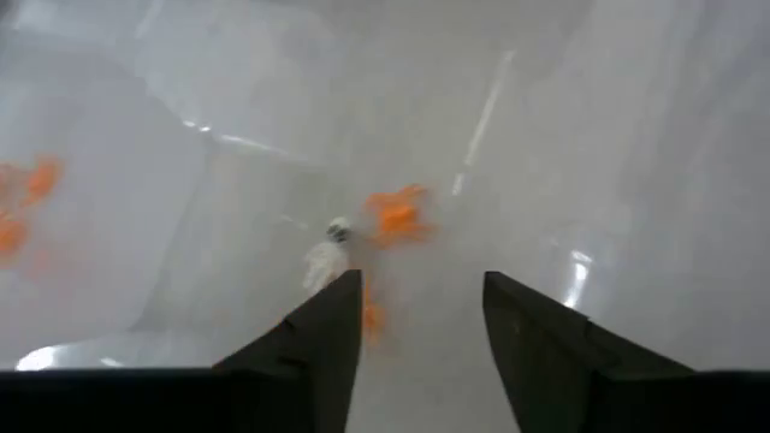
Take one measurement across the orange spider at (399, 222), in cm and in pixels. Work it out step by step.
Actual size ≈ 2.1 cm
Edges: (394, 194), (402, 239)
Size in the image = √((402 - 394)² + (239 - 194)²) = 46 px
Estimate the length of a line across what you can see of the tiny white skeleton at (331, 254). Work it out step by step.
Actual size ≈ 3.1 cm
Edges: (306, 289), (349, 231)
Size in the image = √((349 - 306)² + (289 - 231)²) = 72 px
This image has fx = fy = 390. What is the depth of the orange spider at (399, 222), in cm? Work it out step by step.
Distance from the camera = focal length × actual size / size in the image = 390 × 2.1 / 46 = 17.8 cm
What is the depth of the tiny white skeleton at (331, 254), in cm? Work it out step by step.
Distance from the camera = focal length × actual size / size in the image = 390 × 3.1 / 72 = 16.8 cm
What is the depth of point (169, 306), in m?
0.191
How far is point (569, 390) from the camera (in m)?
0.064
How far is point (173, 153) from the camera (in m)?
0.211
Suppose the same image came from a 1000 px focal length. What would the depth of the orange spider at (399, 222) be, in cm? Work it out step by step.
Distance from the camera = focal length × actual size / size in the image = 1000 × 2.1 / 46 = 45.7 cm
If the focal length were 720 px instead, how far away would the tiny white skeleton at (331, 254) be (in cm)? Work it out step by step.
Distance from the camera = focal length × actual size / size in the image = 720 × 3.1 / 72 = 31.0 cm
